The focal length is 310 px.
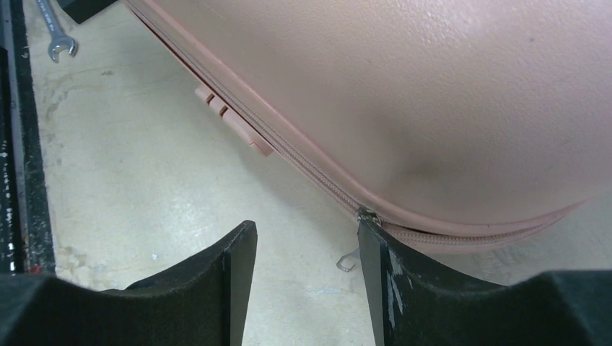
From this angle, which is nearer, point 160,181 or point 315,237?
point 315,237

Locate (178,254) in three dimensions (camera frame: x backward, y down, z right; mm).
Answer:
(-288, 71, -123)

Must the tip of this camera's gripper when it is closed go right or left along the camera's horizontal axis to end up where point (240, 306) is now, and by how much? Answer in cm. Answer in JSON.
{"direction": "left", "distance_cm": 2.3}

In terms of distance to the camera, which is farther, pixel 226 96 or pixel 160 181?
pixel 160 181

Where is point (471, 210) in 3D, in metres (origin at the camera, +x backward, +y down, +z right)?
(-0.121, 0.013, 0.062)

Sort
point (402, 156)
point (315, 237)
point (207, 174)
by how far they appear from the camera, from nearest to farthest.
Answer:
point (402, 156), point (315, 237), point (207, 174)

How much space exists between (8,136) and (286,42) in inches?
16.35

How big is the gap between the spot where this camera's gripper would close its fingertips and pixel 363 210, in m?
0.031

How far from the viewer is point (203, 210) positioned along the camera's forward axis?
29.9cm

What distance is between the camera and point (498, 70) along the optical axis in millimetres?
79

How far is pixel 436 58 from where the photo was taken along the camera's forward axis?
0.084 meters

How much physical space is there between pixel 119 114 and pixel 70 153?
0.219 ft

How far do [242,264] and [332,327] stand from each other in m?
0.173

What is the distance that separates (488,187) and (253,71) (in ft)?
0.367

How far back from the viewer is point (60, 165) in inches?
13.16

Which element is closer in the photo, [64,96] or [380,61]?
[380,61]

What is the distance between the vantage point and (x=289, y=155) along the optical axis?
0.182 meters

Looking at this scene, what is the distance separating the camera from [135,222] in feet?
0.996

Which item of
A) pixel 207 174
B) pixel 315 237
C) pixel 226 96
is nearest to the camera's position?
pixel 226 96

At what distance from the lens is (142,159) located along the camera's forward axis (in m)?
0.325

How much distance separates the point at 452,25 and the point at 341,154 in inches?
2.83

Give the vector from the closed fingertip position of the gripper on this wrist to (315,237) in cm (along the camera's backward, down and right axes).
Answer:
(-13.1, 2.7, 0.5)

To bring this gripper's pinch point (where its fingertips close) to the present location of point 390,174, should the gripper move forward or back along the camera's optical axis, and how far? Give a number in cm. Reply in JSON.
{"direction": "back", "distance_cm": 2.4}

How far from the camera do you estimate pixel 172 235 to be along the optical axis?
0.968 ft

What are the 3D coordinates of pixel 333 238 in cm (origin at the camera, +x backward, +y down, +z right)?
(-27.7, 5.4, 1.9)

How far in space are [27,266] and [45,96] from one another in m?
0.198

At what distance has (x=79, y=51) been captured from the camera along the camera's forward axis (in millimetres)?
384
